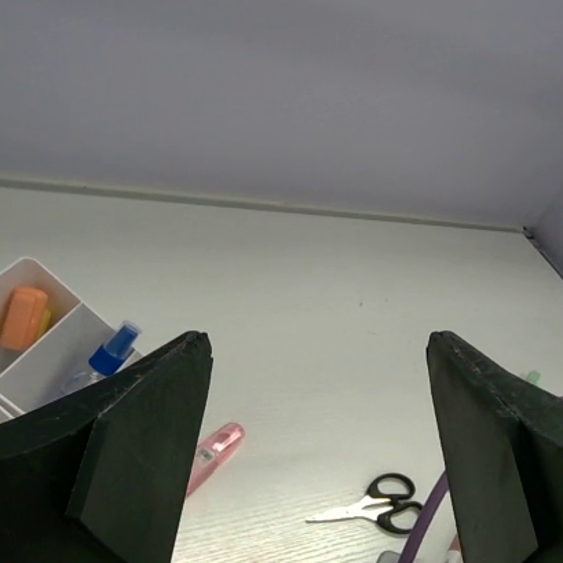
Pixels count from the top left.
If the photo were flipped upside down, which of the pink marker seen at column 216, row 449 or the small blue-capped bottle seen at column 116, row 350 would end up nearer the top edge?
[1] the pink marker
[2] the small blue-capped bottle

1

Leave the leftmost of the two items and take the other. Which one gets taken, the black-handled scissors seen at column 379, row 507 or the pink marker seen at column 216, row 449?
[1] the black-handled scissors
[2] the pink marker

1

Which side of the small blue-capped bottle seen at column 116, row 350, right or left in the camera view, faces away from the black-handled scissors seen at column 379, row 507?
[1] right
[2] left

2

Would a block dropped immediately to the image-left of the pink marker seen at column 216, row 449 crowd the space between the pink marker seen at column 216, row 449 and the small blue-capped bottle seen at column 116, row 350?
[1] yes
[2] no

1

